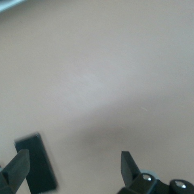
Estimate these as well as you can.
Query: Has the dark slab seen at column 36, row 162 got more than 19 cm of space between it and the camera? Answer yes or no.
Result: yes
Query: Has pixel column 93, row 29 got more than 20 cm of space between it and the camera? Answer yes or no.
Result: yes
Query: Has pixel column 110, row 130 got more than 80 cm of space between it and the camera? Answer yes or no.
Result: no
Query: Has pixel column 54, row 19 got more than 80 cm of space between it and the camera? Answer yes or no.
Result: no
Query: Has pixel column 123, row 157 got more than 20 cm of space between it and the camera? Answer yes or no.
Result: no
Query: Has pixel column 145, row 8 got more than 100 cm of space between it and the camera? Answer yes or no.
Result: no
